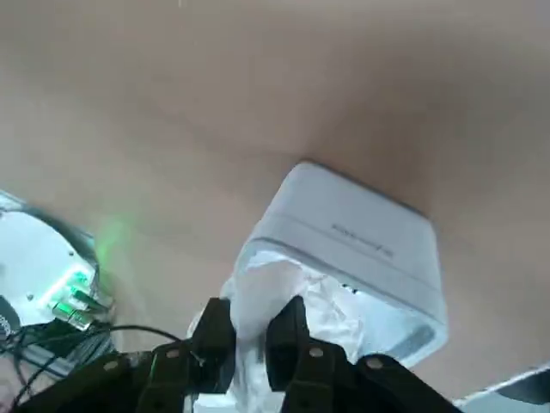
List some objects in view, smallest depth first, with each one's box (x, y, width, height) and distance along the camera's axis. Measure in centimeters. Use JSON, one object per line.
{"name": "white electronic device", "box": [236, 163, 212, 204], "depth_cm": 24.3}
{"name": "white electronic device", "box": [0, 211, 101, 125], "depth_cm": 47.8}

